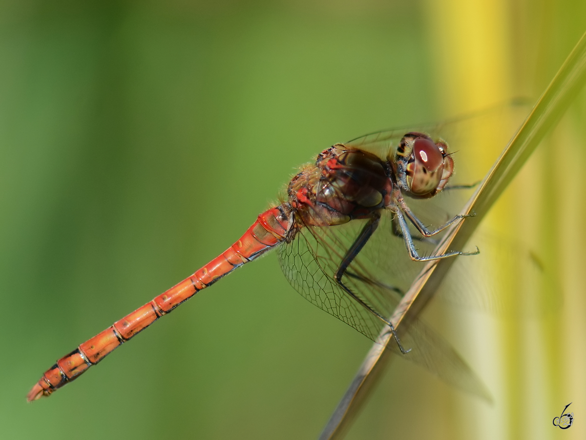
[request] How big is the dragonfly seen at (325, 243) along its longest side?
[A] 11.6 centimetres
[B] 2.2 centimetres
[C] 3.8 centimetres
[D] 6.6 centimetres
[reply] C
